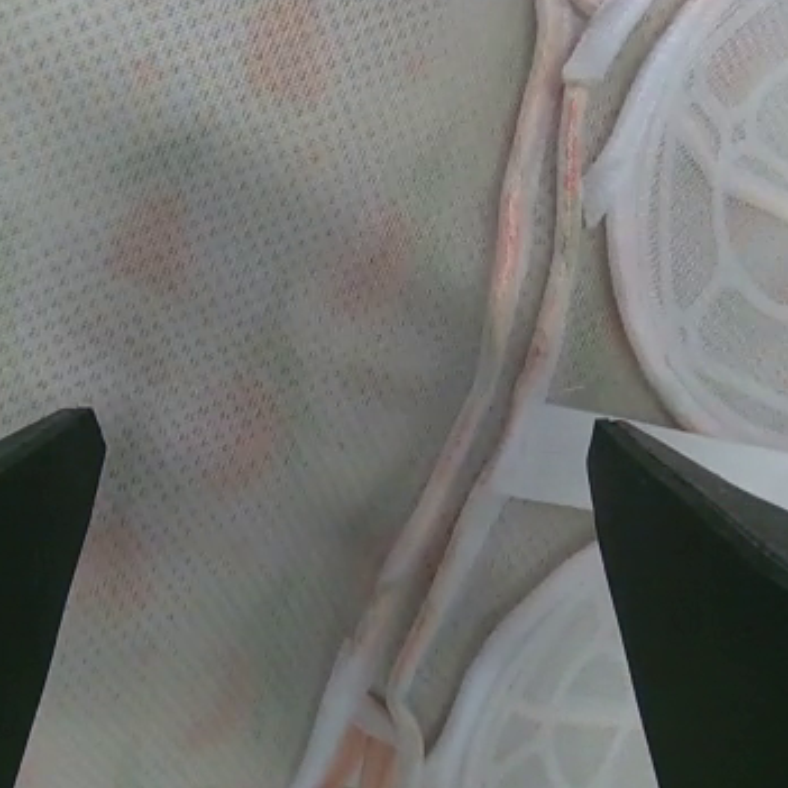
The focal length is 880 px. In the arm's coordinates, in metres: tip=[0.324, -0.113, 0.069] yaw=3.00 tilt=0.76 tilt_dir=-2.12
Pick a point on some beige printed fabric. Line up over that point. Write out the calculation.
Beige printed fabric: pixel (102, 99)
Spot straight below the gripper: (261, 359)
Offset right in the image ≈ -0.033 m
Offset up in the image ≈ 0.058 m
Image right, in the arm's axes = (cos(yaw), sin(yaw)) = (cos(3.00), sin(3.00)) = (-0.990, 0.141)
Image up, in the arm's axes = (-sin(yaw), cos(yaw)) = (-0.141, -0.990)
Move = offset right × image right + offset up × image up = -0.033 × (-0.990, 0.141) + 0.058 × (-0.141, -0.990) = (0.024, -0.062) m
Goal = tip + move = (0.324, -0.113) + (0.024, -0.062) = (0.348, -0.175) m
Length of the move = √(0.024² + (-0.062)²) = 0.066 m
Lined up already (within 0.02 m)? 0.066 ≥ 0.02, so no
